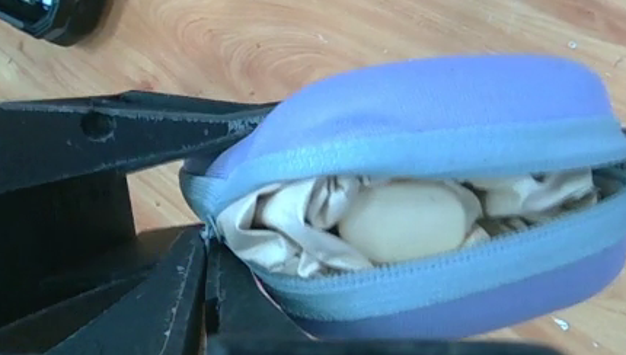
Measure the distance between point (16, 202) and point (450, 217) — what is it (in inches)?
4.33

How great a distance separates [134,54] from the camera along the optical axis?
0.411 metres

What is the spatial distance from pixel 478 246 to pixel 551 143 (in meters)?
0.022

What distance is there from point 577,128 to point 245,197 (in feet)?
0.202

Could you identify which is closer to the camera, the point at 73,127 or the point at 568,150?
the point at 568,150

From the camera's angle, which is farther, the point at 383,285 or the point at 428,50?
the point at 428,50

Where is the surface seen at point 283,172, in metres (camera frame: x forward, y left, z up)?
(0.117, 0.006, 0.001)

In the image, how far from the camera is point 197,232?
0.141m

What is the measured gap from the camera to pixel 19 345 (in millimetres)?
134

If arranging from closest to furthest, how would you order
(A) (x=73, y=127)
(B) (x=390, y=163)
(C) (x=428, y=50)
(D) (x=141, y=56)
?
(B) (x=390, y=163) < (A) (x=73, y=127) < (C) (x=428, y=50) < (D) (x=141, y=56)

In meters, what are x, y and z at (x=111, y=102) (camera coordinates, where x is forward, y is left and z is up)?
(0.183, 0.061, 0.023)

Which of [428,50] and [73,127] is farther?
[428,50]

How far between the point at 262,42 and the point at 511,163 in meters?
0.278

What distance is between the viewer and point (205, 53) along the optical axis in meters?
0.388

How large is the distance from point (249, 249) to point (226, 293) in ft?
0.069

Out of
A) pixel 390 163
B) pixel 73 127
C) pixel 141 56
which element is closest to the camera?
pixel 390 163

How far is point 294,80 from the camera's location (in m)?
0.363

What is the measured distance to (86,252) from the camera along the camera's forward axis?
0.183 meters

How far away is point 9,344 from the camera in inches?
5.22

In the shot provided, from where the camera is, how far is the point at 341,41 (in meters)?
0.353

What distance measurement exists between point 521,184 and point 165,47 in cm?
32.4

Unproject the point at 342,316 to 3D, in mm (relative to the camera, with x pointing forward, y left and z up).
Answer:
(118, -5, -26)

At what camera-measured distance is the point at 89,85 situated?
425mm
